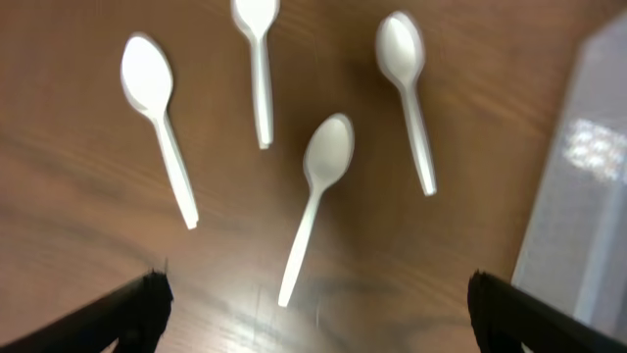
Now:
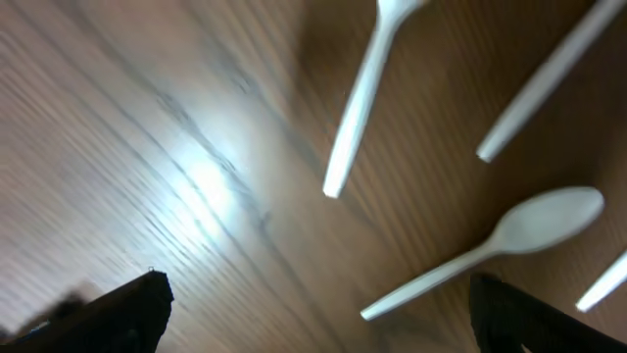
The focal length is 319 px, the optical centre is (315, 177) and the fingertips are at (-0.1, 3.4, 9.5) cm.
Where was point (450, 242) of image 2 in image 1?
[295, 208]
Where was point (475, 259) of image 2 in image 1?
[316, 205]
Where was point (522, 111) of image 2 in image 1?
[263, 95]
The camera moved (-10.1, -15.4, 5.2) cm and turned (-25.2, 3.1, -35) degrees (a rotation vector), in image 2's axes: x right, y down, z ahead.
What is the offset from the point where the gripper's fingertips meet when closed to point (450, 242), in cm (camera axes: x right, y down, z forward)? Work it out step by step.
Match in image 1: (295, 208)
Lens distortion: small
Without the rotation = (295, 208) rotated by (25.2, -3.1, 35) degrees = (306, 48)
Shift in y = 48 - 242 = -194 px
Pixels from centre = 48 - 177 = -129 px
Depth = (focal length × move down - pixels from centre × move ahead) / shift = (319 × (-15.4) - (-129) × 5.2) / (-194) = (-4912.6 - (-670.8)) / (-194) = -4241.8 / (-194) = 21.9 cm
Right of the camera = (x - centre x) × depth / focal length = (450 - 315) × 21.9 / 319 = 9.3 cm
Down from the camera = (y - centre y) × depth / focal length = (242 - 177) × 21.9 / 319 = 4.5 cm
Offset = (right, down, depth) - fingertips = (9.3, 4.5, 21.9) - (-0.1, 3.4, 9.5) = (9.4, 1.1, 12.4) cm
Between the fingers? no
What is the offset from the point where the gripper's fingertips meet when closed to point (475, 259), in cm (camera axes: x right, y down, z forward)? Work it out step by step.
Match in image 1: (316, 205)
Lens distortion: small
Without the rotation = (316, 205) rotated by (25.2, -3.1, 35) degrees = (326, 59)
Shift in y = 59 - 259 = -200 px
Pixels from centre = 59 - 177 = -118 px
Depth = (focal length × move down - pixels from centre × move ahead) / shift = (319 × (-15.4) - (-118) × 5.2) / (-200) = (-4912.6 - (-613.6)) / (-200) = -4299 / (-200) = 21.5 cm
Right of the camera = (x - centre x) × depth / focal length = (475 - 315) × 21.5 / 319 = 10.8 cm
Down from the camera = (y - centre y) × depth / focal length = (259 - 177) × 21.5 / 319 = 5.5 cm
Offset = (right, down, depth) - fingertips = (10.8, 5.5, 21.5) - (-0.1, 3.4, 9.5) = (10.9, 2.1, 12.0) cm
Between the fingers? no
